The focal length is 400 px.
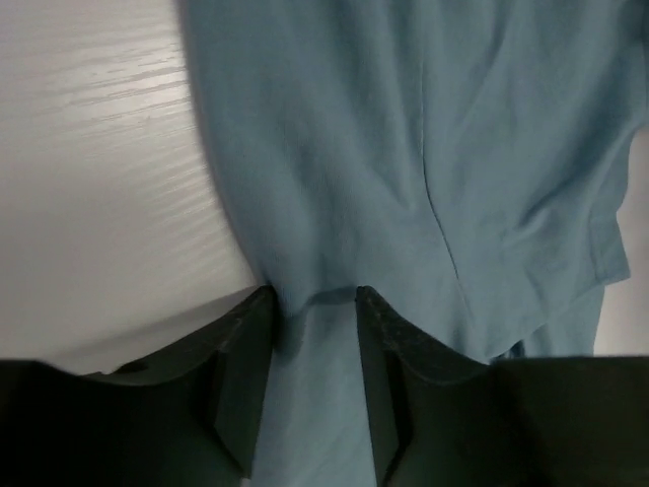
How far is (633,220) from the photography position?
28.4 centimetres

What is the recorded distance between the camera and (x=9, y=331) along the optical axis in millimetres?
105

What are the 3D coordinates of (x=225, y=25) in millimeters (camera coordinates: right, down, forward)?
(-30, -65, 115)

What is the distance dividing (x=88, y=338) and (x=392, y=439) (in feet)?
0.310

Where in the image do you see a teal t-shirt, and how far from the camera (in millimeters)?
(406, 152), 157 millimeters

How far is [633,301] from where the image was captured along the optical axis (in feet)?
1.018

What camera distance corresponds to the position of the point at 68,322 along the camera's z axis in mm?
112

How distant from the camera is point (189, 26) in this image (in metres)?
0.112

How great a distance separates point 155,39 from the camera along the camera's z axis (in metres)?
0.110

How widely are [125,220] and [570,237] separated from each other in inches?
8.76

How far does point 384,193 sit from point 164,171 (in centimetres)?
8.0

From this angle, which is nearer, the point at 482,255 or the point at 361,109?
the point at 361,109

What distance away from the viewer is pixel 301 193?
0.138m

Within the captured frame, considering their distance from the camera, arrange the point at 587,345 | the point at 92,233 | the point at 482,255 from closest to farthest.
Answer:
the point at 92,233 → the point at 482,255 → the point at 587,345

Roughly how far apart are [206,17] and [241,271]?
0.077m

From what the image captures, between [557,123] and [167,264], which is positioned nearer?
[167,264]

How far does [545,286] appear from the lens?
8.79 inches

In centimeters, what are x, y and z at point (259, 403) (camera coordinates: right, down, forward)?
(-2.1, 4.7, 12.0)
